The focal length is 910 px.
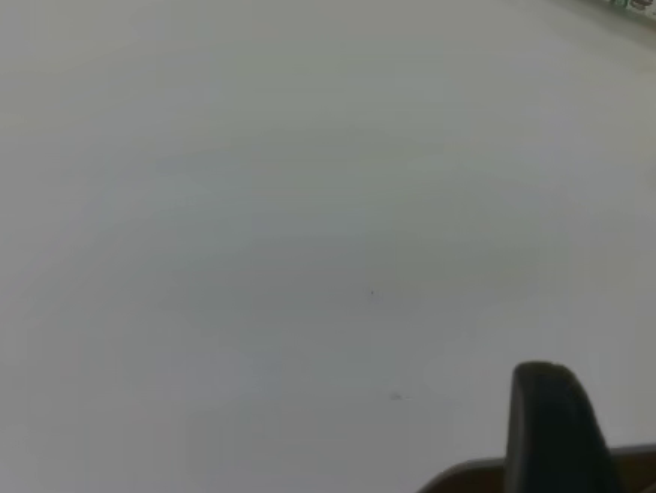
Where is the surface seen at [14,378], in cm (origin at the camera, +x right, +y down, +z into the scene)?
(-16.5, 6.9, 49.5)

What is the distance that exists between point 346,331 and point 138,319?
0.114 metres

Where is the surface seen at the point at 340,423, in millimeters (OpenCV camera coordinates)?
(7, 91, 476)

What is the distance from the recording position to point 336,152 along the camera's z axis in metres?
0.544

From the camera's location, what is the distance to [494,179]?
0.531 m

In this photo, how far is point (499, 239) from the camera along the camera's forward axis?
515 millimetres

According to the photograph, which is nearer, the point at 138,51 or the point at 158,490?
the point at 158,490

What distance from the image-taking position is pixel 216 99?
56.4 cm

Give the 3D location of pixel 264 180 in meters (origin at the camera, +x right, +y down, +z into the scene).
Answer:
(-0.037, -0.039, 0.538)

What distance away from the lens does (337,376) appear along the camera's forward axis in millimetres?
486

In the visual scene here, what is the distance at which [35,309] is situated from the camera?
51.1cm

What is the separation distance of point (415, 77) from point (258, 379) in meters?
0.212

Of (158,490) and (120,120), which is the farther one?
(120,120)

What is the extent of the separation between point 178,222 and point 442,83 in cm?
18.1

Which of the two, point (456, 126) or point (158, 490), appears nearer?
point (158, 490)

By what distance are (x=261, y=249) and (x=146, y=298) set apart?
69 mm

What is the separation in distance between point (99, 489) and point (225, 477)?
62 millimetres

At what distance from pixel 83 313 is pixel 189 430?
9.0 cm

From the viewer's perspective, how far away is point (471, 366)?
485 millimetres

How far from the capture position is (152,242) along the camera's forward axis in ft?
1.721

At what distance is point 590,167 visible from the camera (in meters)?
0.532
